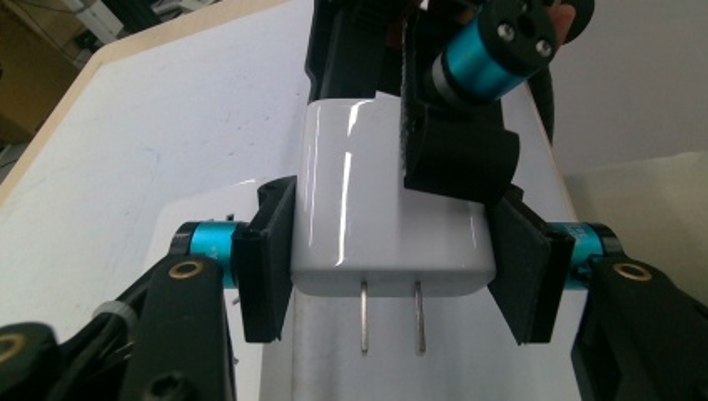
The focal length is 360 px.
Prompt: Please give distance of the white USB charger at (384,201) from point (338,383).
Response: About 5 inches.

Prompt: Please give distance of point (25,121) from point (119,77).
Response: About 86 inches.

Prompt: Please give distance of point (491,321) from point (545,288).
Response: About 4 inches.

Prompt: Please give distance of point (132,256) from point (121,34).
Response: About 85 inches.

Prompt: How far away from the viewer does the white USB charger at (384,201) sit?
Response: About 3 inches.

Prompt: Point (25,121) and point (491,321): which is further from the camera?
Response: Point (25,121).

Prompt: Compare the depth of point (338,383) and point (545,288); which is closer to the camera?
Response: Point (545,288).

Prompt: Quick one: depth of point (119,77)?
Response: About 18 inches.

